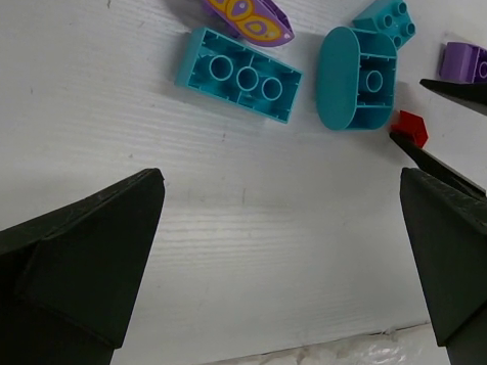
The gap from the gripper tips to the red lego is around 7.3 in.
From the end effector fingertips to the purple brick seen at [468, 63] it is 9.2 in.
